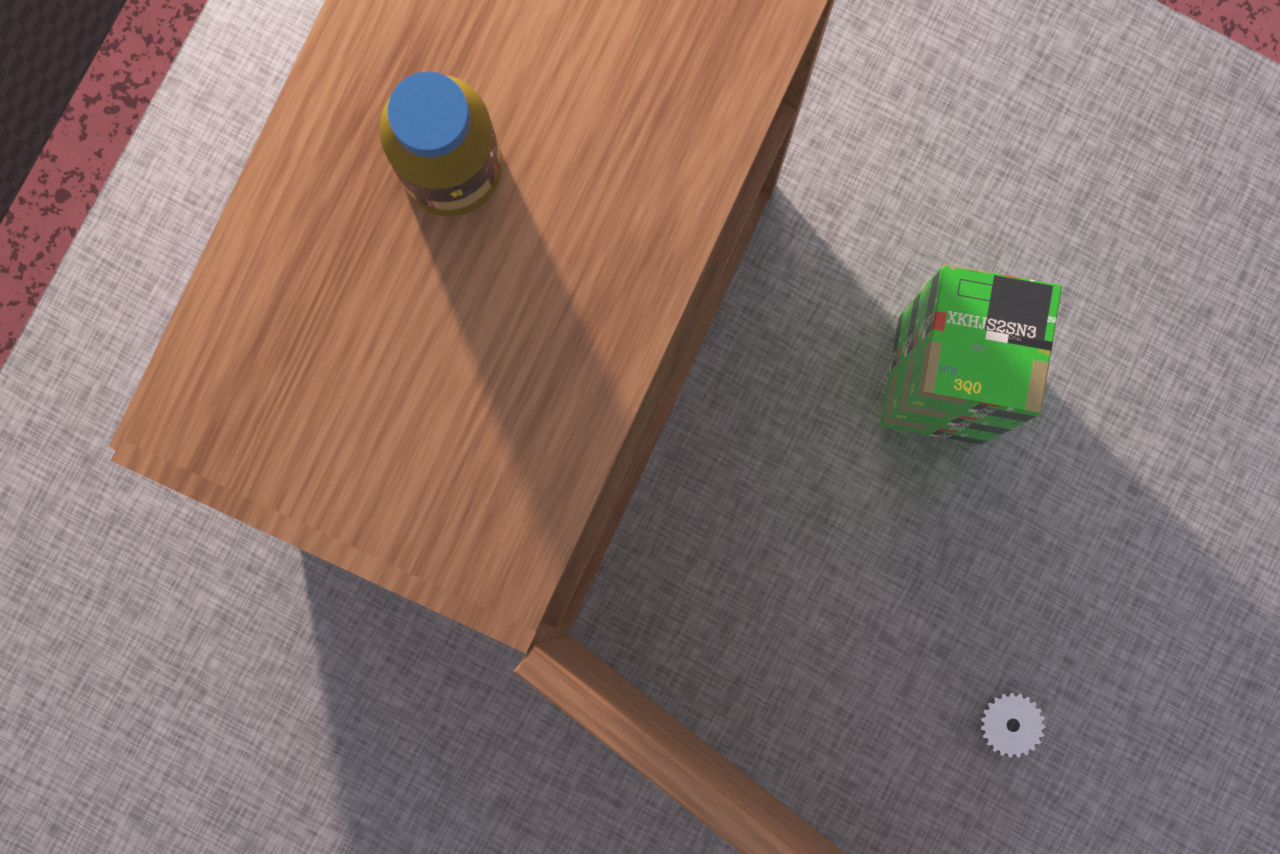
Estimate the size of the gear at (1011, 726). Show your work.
Physical size ≈ 4.0 cm
Edges: (1011, 692), (1011, 756)
Apparent size = 756 - 692 = 64 px
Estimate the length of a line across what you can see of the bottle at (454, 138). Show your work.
Physical size ≈ 4.2 cm
Edges: (389, 161), (492, 125)
Apparent size = √((492 - 389)² + (161 - 125)²) = 109 px
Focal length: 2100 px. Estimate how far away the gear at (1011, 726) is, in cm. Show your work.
Depth = focal length · physical size / apparent size = 2100 · 4.0 / 64 = 131.2 cm
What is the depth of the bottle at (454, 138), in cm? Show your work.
Depth = focal length · physical size / apparent size = 2100 · 4.2 / 109 = 80.9 cm
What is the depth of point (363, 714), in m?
1.325
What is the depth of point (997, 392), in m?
1.142
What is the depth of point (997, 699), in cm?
131.3
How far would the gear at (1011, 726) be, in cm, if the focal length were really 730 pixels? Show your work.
Depth = focal length · physical size / apparent size = 730 · 4.0 / 64 = 45.6 cm
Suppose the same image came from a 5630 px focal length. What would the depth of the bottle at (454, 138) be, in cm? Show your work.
Depth = focal length · physical size / apparent size = 5630 · 4.2 / 109 = 216.9 cm
